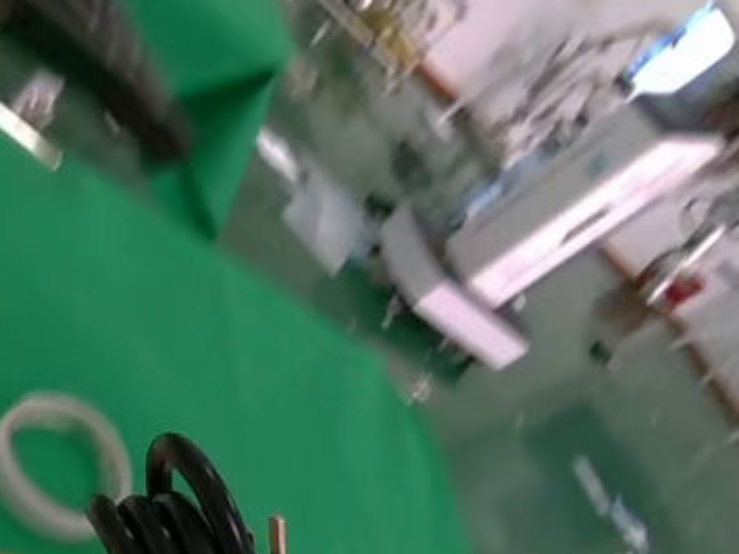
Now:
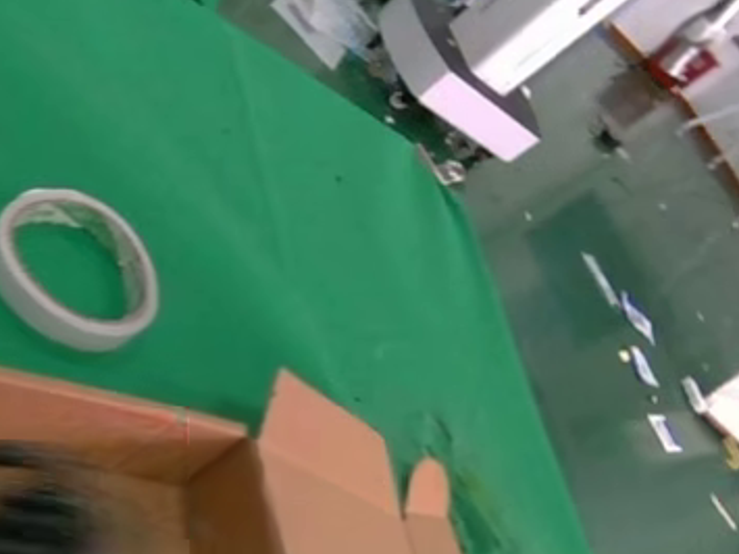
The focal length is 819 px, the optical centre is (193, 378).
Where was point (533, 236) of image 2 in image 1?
[528, 439]
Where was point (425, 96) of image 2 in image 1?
[418, 305]
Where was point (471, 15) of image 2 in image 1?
[464, 235]
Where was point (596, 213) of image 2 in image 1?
[591, 420]
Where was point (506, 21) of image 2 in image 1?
[497, 243]
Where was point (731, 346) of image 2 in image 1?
out of view
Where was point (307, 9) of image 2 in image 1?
[315, 218]
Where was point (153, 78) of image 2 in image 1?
[148, 302]
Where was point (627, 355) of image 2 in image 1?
out of view
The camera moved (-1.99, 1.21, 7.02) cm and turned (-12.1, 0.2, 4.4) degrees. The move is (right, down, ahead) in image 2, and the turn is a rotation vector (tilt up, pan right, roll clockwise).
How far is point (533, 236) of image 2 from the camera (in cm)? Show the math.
Same point in image 1: (528, 439)
Lens distortion: small
With the camera's turn undone = (528, 439) rotated by (12.1, -0.2, -4.4) degrees = (525, 239)
Shift in x = 525 − 533 = -8 px, too small to triangulate
Depth by eye ≈ 319.3 cm
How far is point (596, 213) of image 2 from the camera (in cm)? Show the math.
Same point in image 1: (591, 420)
Lens distortion: small
With the camera's turn undone = (591, 420) rotated by (12.1, -0.2, -4.4) degrees = (589, 215)
Shift in x = 589 − 596 = -7 px, too small to triangulate
Depth by eye ≈ 396.8 cm
